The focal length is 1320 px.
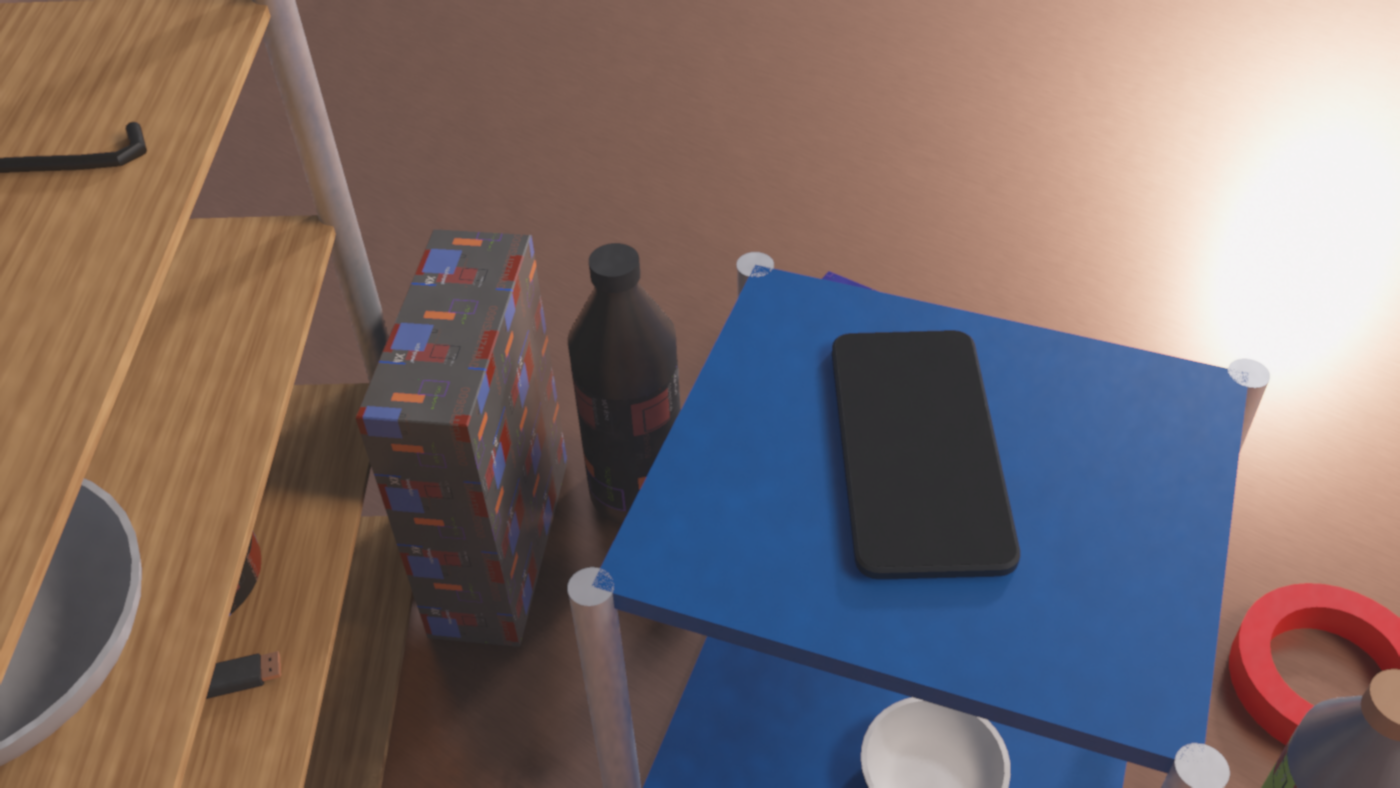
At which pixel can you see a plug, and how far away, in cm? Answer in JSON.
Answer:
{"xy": [243, 673], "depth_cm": 66.0}

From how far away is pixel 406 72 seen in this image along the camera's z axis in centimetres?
129.5

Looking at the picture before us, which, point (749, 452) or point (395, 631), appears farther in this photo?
point (395, 631)

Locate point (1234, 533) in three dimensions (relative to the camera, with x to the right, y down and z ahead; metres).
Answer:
(0.358, 0.093, 0.882)

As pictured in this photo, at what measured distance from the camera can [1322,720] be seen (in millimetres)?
638

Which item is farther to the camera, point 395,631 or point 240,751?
point 395,631

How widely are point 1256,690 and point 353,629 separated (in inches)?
21.85

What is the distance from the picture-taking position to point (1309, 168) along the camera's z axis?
114.8cm

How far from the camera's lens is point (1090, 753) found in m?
0.762

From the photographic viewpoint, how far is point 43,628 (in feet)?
1.741

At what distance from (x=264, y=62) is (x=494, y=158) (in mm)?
301

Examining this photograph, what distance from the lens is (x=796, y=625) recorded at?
558 mm

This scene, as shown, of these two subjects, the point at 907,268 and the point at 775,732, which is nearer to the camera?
the point at 775,732

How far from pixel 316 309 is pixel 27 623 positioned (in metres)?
0.554

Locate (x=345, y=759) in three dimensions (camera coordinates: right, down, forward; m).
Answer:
(-0.210, 0.217, 0.781)

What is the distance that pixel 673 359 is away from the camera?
0.817 m

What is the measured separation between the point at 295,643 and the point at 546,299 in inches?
17.32

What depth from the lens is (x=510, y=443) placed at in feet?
2.545
